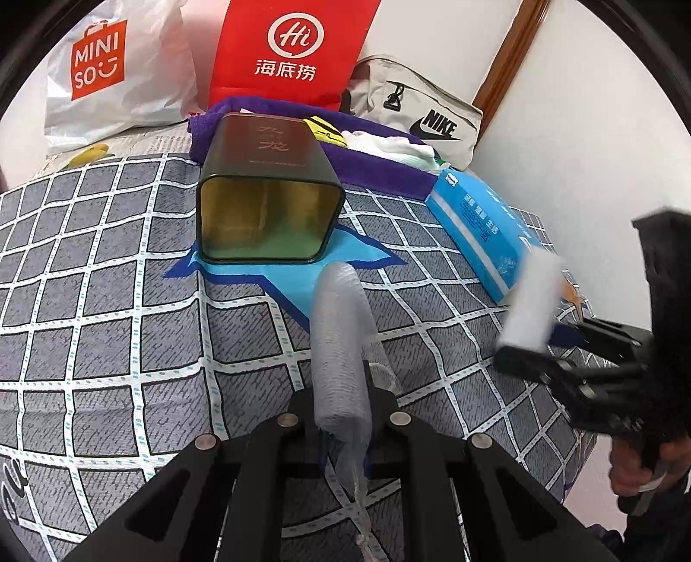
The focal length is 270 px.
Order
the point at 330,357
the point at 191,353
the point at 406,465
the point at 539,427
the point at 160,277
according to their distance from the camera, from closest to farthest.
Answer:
the point at 406,465 < the point at 330,357 < the point at 191,353 < the point at 160,277 < the point at 539,427

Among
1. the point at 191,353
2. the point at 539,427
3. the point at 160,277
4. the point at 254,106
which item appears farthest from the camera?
the point at 254,106

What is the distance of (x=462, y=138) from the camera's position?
459mm

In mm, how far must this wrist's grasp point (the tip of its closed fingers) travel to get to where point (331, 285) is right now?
43

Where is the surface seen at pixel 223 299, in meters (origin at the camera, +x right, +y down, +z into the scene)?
(-0.065, 0.000, 0.137)

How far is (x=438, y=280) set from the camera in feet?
0.69

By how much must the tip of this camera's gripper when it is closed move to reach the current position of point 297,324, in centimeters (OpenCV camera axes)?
(-2.3, -2.2, 1.2)

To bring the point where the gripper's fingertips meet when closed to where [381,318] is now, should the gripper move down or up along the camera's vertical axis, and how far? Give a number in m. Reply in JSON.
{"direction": "up", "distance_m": 0.024}

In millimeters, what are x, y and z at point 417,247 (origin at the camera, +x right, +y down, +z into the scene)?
(70, -49, 233)

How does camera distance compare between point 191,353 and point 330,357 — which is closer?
point 330,357

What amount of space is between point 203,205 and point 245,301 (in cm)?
5.8

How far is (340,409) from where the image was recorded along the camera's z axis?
74 millimetres

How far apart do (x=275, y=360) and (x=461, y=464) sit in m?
0.09

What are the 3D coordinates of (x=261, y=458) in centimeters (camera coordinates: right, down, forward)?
(-2.1, 4.2, 6.0)

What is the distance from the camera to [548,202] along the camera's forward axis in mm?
518

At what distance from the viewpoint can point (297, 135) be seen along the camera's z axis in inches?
6.35

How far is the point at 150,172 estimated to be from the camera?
165 mm

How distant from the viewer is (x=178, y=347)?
109 millimetres

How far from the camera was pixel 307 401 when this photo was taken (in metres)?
0.09

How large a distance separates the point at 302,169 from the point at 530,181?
0.74 metres

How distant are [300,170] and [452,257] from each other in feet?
0.58

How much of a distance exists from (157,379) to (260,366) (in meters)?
0.05

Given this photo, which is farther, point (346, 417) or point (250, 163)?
point (250, 163)

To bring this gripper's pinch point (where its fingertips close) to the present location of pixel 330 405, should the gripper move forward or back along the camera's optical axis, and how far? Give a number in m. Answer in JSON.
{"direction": "back", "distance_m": 0.055}

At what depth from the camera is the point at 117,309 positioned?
0.11 metres

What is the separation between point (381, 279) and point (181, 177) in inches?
7.41

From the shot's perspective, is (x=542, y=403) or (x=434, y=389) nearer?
(x=434, y=389)
